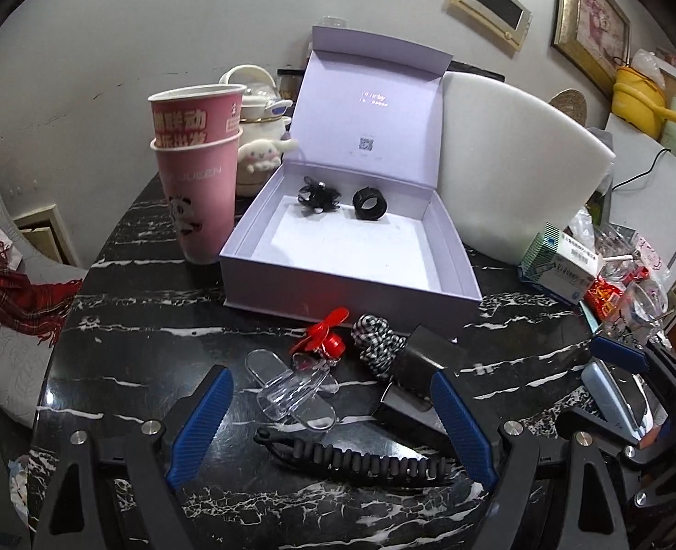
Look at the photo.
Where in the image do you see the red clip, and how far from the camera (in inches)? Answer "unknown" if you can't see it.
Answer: (324, 337), 8.0in
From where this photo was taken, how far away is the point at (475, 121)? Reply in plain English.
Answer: The z-distance from the camera to the point at (475, 121) is 12.7in.
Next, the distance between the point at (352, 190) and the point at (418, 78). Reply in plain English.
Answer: From the point at (352, 190) to the point at (418, 78) it is 9.3in.
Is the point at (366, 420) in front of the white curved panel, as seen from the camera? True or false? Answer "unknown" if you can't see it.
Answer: true
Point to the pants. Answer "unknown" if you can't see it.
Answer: unknown
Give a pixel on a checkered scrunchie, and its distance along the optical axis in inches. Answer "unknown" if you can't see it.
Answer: (376, 342), 8.1in
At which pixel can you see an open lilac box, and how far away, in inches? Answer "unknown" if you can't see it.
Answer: (257, 275), 8.5in
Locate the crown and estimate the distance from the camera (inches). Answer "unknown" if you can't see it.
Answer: unknown
